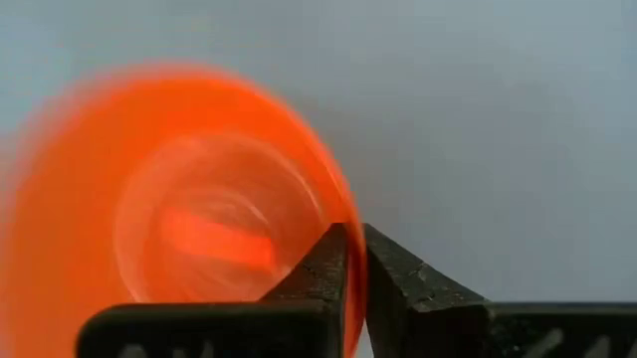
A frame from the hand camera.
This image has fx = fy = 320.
Prompt: distance from camera to the small red plastic bowl at column 189, row 215?
Response: 13.5 centimeters

Prompt: For this image, determine the depth of the spot at column 59, row 66.
Response: 18.3 centimeters

Prompt: Camera distance of the spot at column 542, row 285?
Response: 11.8 centimeters

